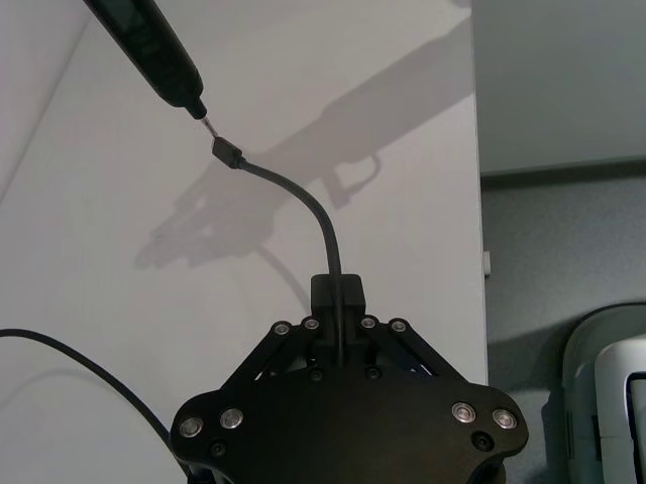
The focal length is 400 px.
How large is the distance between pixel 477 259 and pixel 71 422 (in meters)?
0.281

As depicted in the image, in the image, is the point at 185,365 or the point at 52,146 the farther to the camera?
the point at 52,146

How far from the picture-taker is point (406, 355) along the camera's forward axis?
0.469 ft

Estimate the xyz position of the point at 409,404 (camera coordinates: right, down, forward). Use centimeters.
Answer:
(2.4, 4.5, 11.1)

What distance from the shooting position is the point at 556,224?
112.7 cm

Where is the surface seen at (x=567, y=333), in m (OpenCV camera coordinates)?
(0.607, 0.221, 0.972)

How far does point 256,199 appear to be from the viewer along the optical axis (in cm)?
32.1

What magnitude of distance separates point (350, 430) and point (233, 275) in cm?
19.8

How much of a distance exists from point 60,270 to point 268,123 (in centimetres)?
22.2

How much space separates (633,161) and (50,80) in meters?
1.427

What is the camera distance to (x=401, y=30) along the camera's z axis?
366 mm

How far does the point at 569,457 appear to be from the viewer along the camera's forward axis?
83.1 cm

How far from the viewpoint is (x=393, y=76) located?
0.337m

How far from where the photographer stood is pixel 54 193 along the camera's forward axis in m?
0.408

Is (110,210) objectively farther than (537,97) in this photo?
No

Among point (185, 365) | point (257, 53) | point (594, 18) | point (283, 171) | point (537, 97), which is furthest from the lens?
point (537, 97)

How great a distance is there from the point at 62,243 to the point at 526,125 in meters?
1.037

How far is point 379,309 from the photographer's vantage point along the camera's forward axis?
23.7 centimetres

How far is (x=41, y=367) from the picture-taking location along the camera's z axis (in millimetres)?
288

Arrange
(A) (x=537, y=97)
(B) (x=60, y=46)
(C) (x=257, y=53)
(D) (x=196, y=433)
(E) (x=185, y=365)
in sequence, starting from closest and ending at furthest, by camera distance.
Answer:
1. (D) (x=196, y=433)
2. (E) (x=185, y=365)
3. (C) (x=257, y=53)
4. (B) (x=60, y=46)
5. (A) (x=537, y=97)

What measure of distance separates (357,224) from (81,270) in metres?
0.238

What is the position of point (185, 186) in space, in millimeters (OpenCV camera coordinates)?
(-123, -52, 357)

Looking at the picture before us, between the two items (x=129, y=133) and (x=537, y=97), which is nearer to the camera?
(x=129, y=133)
